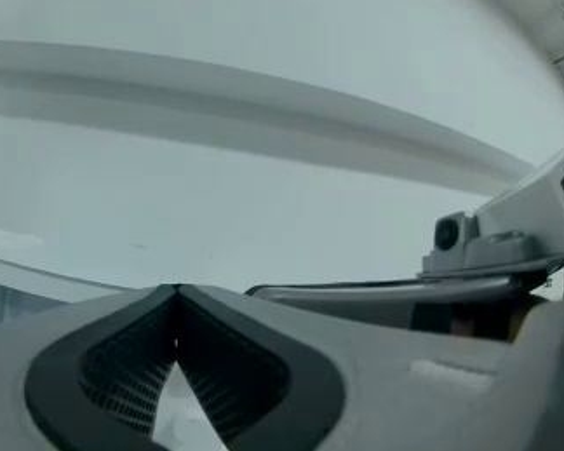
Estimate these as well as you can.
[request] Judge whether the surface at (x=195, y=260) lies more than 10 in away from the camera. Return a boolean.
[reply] true
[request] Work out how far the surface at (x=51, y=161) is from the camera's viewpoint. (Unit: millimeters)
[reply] It's about 472 mm away.
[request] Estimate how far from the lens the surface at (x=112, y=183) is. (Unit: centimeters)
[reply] About 54.7 cm.
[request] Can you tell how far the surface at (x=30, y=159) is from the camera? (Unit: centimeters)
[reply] 44.4 cm or so.
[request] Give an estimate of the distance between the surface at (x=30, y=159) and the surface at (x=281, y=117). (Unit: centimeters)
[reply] I get 73.0 cm.
